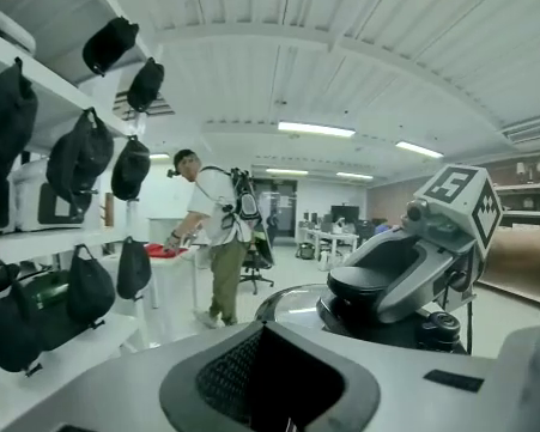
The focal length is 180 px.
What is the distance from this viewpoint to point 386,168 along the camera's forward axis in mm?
4854

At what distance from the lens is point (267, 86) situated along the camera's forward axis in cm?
229.6

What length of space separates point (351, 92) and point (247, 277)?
3196 mm

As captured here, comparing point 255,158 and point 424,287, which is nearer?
point 424,287

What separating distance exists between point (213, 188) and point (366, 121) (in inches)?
125.35

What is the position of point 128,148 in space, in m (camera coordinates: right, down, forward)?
(-0.533, -0.268, 0.568)

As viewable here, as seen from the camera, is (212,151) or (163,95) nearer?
(163,95)

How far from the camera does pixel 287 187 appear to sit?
4917 millimetres

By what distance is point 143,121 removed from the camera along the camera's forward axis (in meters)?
0.685

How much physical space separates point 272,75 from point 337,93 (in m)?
0.976

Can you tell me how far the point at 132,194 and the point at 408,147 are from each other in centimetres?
405.9

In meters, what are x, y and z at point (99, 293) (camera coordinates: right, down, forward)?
(-0.475, 0.209, 0.360)

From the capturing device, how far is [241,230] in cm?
135.8

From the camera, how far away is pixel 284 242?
16.044 ft

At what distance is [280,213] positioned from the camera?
490.7cm

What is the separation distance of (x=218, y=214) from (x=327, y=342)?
127.3cm

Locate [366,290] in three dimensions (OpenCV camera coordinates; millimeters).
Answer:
(93, 69, 153)

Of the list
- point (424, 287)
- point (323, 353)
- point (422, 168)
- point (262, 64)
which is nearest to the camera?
point (323, 353)

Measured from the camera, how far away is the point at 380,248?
209 mm

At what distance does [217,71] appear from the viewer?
193.6 centimetres

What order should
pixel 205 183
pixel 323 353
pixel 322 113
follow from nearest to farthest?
pixel 323 353, pixel 205 183, pixel 322 113

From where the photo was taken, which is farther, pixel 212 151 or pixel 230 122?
pixel 212 151

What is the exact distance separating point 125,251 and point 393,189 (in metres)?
5.989
